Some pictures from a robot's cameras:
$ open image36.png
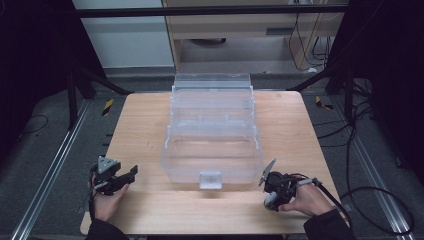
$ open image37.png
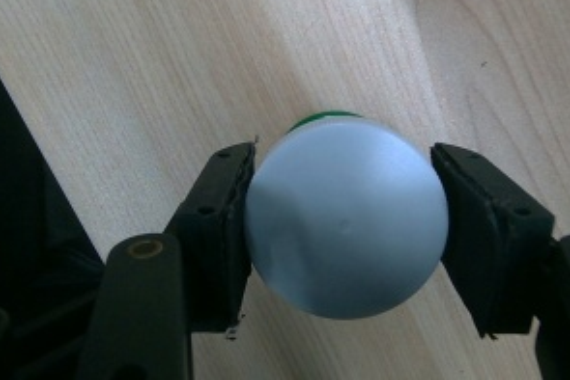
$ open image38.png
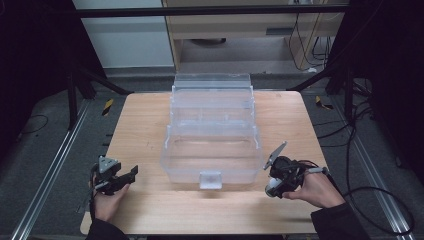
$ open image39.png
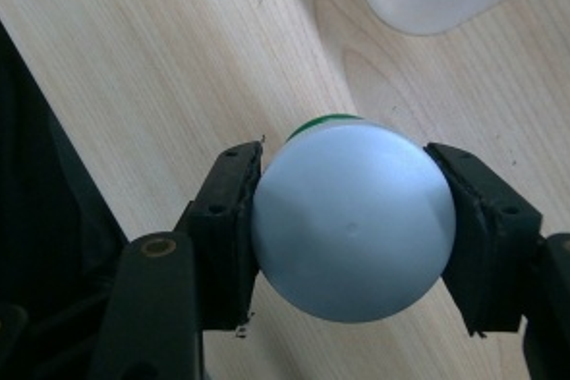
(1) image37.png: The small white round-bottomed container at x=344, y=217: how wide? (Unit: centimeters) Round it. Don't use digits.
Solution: Four centimetres.
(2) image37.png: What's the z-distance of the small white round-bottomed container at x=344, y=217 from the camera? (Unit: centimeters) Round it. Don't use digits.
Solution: Eight centimetres.
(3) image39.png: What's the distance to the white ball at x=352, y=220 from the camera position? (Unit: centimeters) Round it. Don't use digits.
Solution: Eight centimetres.
